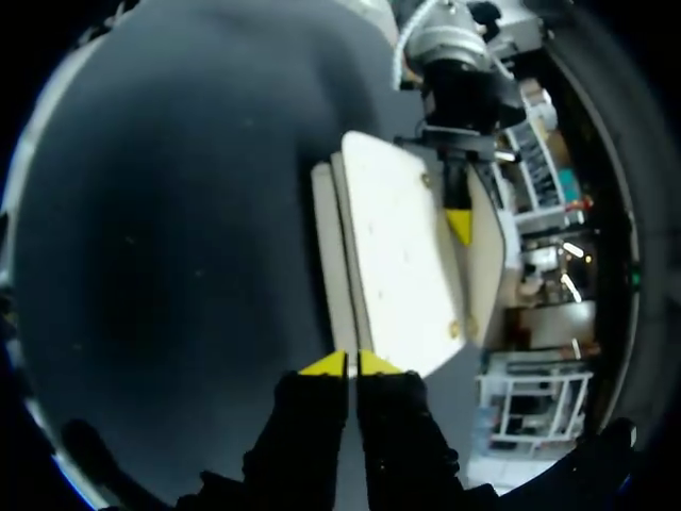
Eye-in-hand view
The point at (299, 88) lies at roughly 20 cm from the camera.
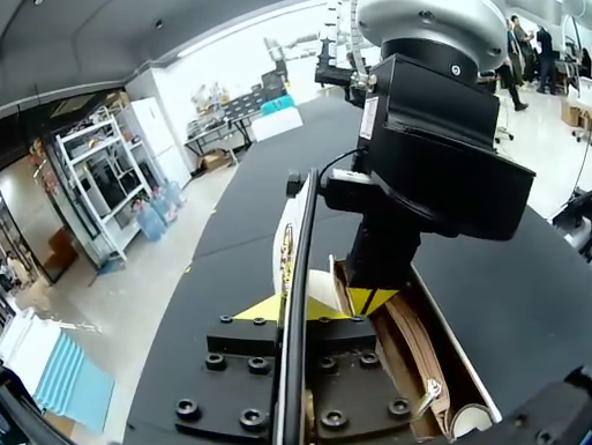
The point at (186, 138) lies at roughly 521 cm from the camera.
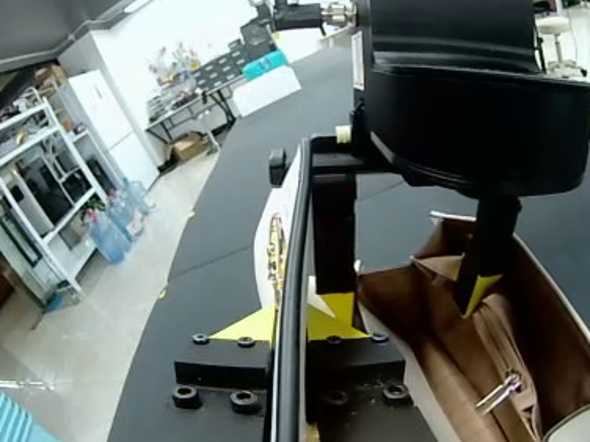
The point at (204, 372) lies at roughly 8 cm from the camera.
